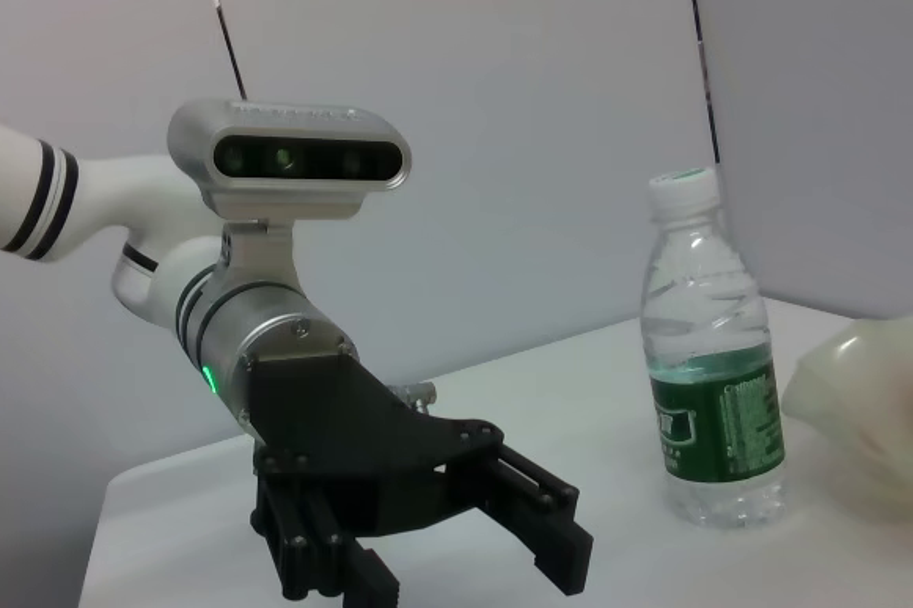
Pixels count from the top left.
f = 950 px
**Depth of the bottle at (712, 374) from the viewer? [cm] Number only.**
46.2

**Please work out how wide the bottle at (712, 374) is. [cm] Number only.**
5.9

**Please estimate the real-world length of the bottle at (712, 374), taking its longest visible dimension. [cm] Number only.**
17.9

